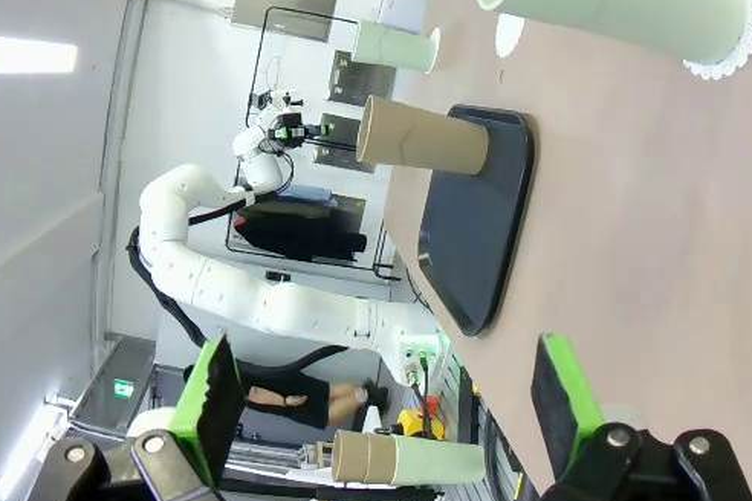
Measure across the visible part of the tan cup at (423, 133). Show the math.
Actual size: about 7.0 cm
Opposite edges: (420, 167), (426, 111)
Size in the image = sqrt((426 - 420)^2 + (167 - 111)^2) = 56 px
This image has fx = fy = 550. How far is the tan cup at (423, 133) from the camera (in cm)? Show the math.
Depth = focal length * actual size / size in the image = 550 * 7.0 / 56 = 68.8 cm
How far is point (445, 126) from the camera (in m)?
0.682
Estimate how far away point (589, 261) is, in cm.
42.9
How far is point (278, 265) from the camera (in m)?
4.425
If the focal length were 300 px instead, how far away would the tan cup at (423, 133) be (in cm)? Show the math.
Depth = focal length * actual size / size in the image = 300 * 7.0 / 56 = 37.5 cm
